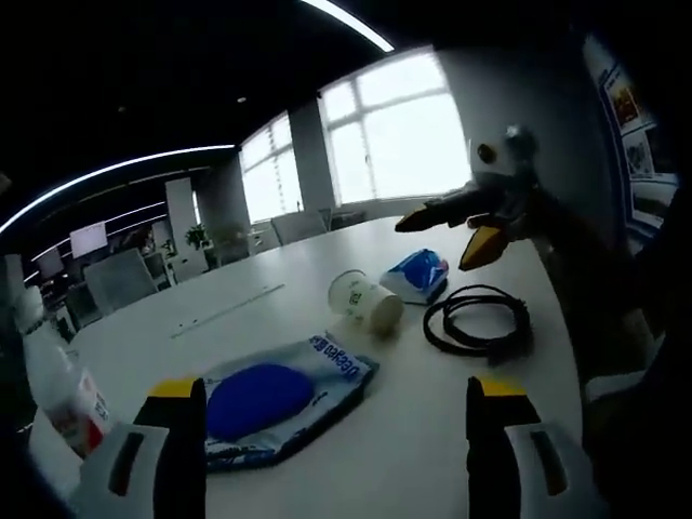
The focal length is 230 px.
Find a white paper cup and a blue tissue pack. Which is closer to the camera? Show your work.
White paper cup: pixel (357, 297), depth ≈ 28.1 cm
Blue tissue pack: pixel (416, 278), depth ≈ 35.4 cm
Depths: 28.1 < 35.4
Answer: white paper cup
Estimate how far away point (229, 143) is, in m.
3.920
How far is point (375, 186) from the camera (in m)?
2.650
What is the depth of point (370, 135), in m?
2.435
